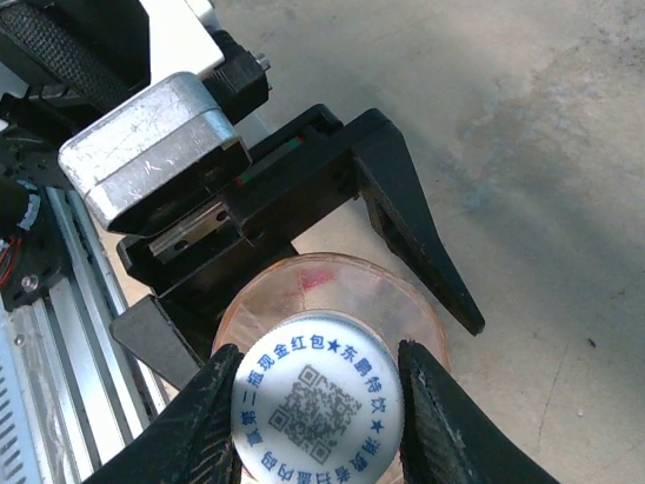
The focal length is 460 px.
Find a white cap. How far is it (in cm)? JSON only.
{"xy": [317, 395], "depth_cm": 7.9}
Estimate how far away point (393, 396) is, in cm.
7.8
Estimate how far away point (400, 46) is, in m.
0.39
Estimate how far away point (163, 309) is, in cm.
16.4
